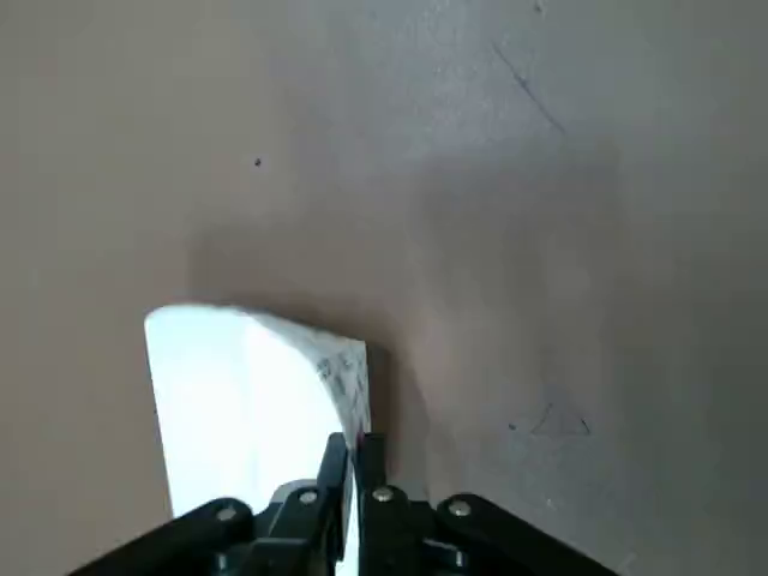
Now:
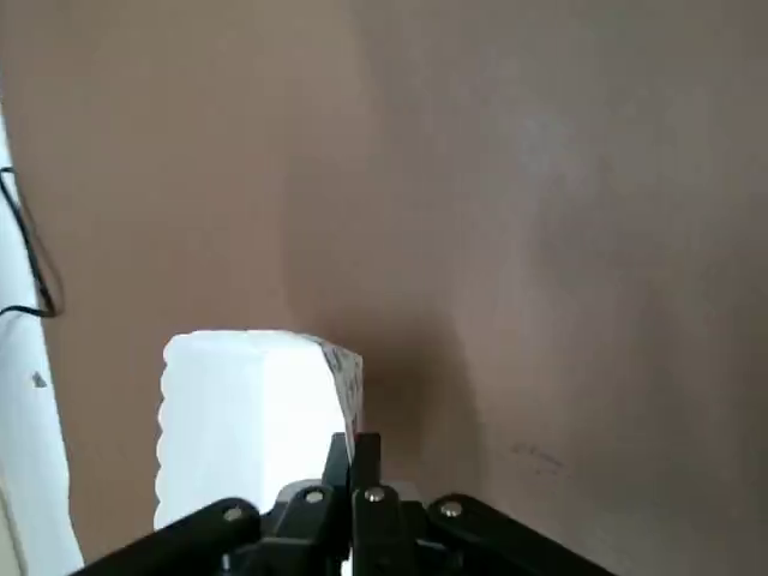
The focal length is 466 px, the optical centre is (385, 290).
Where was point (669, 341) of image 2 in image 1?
out of view
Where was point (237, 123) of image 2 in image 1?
out of view
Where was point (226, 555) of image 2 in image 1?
on the gripper
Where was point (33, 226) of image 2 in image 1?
out of view
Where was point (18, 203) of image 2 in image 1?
out of view
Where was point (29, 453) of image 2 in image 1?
out of view
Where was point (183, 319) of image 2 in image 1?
out of view
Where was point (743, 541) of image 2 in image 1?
out of view
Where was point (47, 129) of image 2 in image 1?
out of view
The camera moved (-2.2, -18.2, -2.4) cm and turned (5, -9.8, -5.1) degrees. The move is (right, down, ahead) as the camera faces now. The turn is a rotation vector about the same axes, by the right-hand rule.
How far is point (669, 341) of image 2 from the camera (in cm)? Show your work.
Match in image 1: out of view, so can't triangulate
Estimated depth: about 16.9 cm
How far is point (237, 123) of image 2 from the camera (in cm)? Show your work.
Match in image 1: out of view, so can't triangulate
Estimated depth: about 25.5 cm
